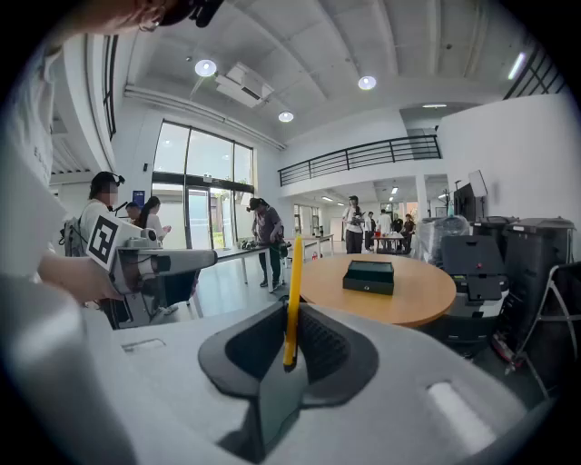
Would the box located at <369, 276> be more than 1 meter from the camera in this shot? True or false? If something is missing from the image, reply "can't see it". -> false
